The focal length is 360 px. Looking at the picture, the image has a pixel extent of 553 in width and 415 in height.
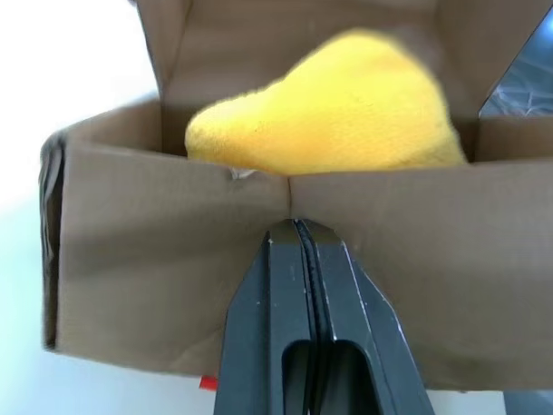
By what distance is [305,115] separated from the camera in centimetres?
11.6

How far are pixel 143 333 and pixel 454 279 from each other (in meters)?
0.085

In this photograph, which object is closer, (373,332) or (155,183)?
(373,332)

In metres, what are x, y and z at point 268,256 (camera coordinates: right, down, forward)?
(-0.002, 0.010, 0.074)

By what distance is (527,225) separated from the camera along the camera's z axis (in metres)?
0.094

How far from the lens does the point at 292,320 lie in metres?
0.060

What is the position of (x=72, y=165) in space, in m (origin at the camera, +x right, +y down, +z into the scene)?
(-0.052, -0.011, 0.090)

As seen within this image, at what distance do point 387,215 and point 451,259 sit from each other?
0.067 ft

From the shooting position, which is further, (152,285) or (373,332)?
(152,285)

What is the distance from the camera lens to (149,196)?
92 mm

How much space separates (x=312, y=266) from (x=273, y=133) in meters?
0.056

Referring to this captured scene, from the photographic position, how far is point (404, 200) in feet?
0.319

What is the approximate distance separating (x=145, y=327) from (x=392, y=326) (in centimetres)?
6.6

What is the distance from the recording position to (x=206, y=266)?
0.095 metres

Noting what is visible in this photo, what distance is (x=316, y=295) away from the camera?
0.220 ft

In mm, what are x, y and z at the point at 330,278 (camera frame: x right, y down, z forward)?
(10, 14, 69)

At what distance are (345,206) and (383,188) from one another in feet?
0.037

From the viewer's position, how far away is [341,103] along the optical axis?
0.386ft

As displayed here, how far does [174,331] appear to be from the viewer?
0.096 m

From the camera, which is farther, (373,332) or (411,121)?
(411,121)

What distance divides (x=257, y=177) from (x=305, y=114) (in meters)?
0.032
